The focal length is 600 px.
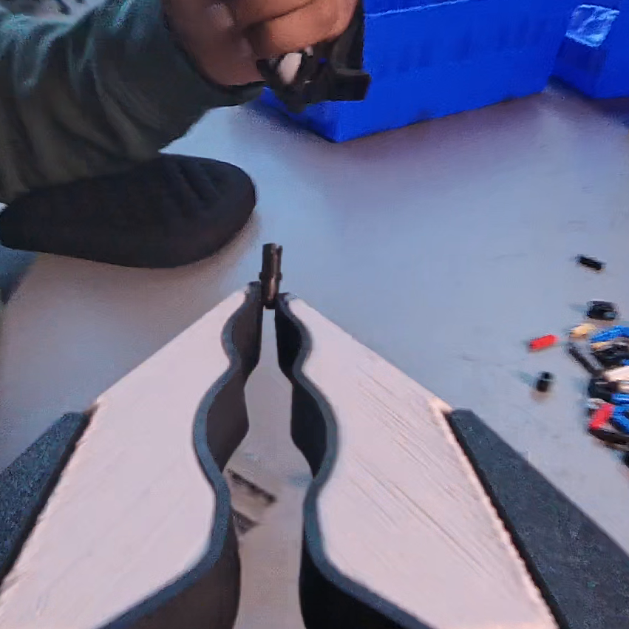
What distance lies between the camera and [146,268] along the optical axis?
0.380m

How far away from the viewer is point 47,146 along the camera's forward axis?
396 millimetres

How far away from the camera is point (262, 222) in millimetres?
431

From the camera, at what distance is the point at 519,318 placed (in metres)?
0.346

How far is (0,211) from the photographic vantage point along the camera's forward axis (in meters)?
0.418

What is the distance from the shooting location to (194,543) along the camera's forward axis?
7.1cm

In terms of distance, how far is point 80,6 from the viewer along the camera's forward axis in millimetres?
4303

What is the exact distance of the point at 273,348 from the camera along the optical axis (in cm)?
31.6
